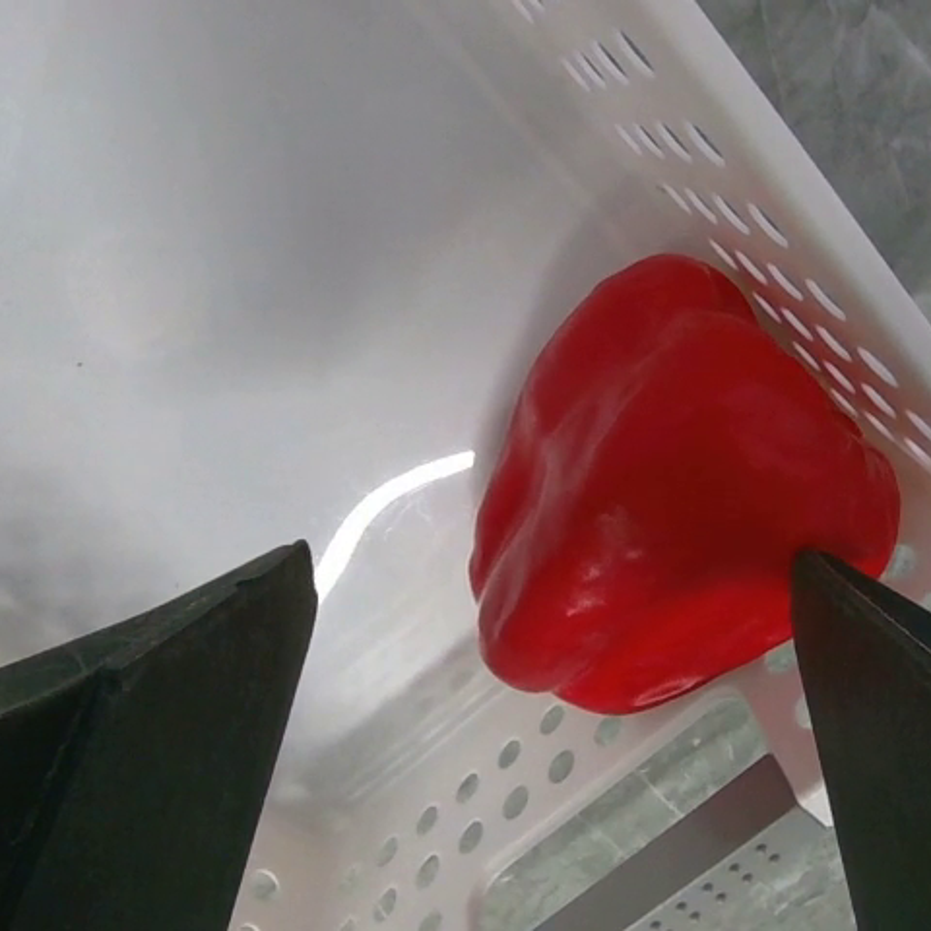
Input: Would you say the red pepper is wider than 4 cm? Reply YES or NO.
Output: YES.
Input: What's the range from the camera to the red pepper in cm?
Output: 13.7
